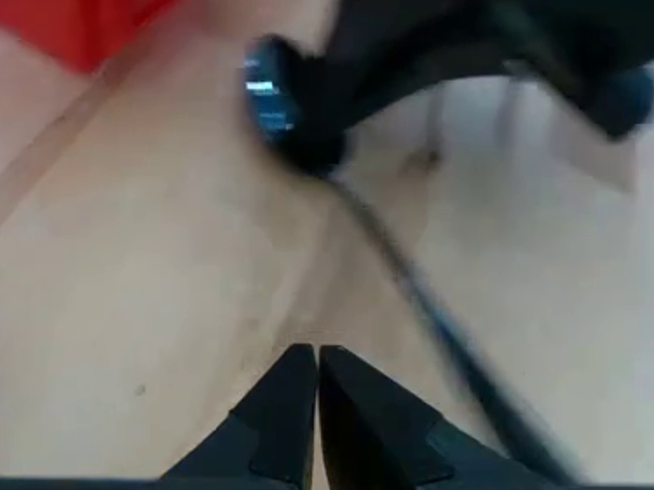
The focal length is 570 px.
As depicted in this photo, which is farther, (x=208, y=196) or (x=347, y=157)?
(x=347, y=157)

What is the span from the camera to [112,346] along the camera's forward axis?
0.532 ft

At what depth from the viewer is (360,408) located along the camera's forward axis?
77 mm

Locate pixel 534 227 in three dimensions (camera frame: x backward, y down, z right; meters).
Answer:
(-0.252, -0.007, 0.086)

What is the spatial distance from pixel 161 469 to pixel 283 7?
0.718ft

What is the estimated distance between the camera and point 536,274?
23.8 cm

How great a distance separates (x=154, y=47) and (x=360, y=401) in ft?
0.664

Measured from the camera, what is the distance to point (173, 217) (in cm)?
19.3

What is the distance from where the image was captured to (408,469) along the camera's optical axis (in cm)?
6.1

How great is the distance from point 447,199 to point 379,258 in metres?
0.048

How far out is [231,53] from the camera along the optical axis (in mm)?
248

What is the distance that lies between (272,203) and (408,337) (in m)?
0.069

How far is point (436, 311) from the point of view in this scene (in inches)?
8.31

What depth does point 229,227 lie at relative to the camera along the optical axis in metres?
0.199

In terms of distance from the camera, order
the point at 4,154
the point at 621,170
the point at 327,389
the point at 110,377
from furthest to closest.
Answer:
the point at 621,170 > the point at 4,154 > the point at 110,377 > the point at 327,389

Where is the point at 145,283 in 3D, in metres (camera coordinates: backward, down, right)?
(-0.177, 0.012, -0.059)

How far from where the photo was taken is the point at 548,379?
0.212 meters

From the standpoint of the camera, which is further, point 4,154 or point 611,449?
point 611,449

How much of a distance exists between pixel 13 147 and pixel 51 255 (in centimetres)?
4.6

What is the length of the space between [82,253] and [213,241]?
4.4 centimetres

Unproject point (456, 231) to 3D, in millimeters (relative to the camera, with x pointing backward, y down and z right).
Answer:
(-236, -5, 51)

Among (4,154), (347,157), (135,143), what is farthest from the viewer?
(347,157)
